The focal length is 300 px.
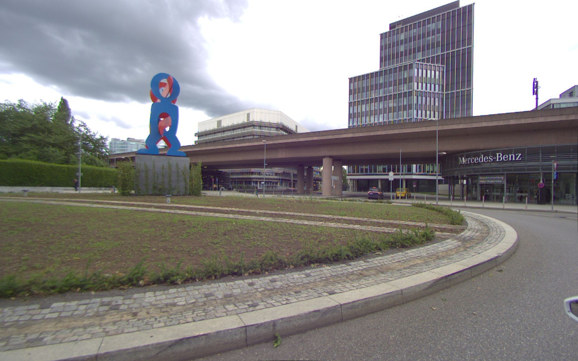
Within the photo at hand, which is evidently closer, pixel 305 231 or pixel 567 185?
pixel 305 231

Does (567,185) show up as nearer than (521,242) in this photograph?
No

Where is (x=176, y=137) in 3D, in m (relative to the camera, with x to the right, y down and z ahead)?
(-7.26, -2.75, 18.81)

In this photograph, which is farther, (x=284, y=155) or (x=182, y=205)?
(x=284, y=155)

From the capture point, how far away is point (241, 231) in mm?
6978

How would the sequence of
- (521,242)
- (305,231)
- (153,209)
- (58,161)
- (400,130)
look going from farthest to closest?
(58,161) → (400,130) → (153,209) → (521,242) → (305,231)

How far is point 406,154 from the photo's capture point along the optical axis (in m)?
57.2

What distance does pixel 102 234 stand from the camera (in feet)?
19.9

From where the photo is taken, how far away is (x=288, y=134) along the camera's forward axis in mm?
59981

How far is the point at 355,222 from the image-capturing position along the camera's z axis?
9.09m

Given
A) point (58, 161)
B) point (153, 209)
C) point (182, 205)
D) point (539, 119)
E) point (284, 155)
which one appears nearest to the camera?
point (153, 209)

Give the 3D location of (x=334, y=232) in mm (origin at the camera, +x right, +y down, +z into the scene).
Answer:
(1082, 1184, 7401)

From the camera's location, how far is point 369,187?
47558 mm

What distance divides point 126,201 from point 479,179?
156ft

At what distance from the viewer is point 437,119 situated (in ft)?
147

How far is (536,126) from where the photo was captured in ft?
137

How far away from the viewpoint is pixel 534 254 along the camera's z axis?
259 inches

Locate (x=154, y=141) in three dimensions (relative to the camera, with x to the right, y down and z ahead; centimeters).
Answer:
(-916, -266, 1986)

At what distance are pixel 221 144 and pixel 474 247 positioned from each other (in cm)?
6909

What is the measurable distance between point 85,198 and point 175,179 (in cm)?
531

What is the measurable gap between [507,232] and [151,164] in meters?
16.7

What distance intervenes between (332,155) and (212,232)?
5823 cm

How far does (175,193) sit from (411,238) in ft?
48.4
